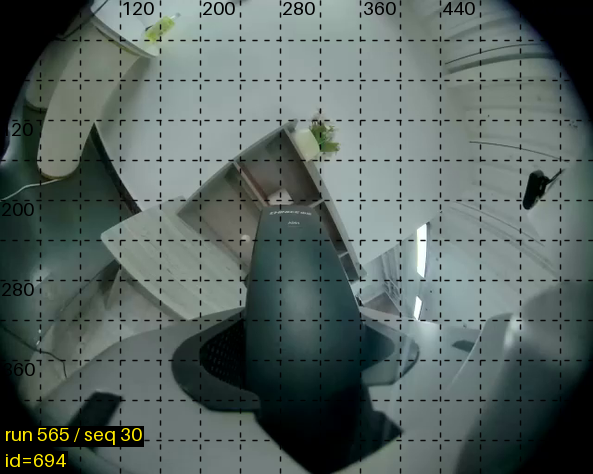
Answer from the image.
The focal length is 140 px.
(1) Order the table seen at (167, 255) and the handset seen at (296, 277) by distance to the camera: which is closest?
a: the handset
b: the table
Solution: a
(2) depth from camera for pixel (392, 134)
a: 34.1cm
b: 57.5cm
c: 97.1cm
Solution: b
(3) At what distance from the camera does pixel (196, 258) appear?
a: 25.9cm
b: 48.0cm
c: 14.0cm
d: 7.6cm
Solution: b
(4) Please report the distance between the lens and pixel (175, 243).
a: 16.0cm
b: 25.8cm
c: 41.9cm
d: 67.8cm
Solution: c
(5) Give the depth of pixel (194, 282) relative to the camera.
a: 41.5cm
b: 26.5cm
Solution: a
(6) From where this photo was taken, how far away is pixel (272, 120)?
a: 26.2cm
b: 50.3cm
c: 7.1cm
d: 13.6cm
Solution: b
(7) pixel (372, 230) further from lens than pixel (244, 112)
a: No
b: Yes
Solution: b
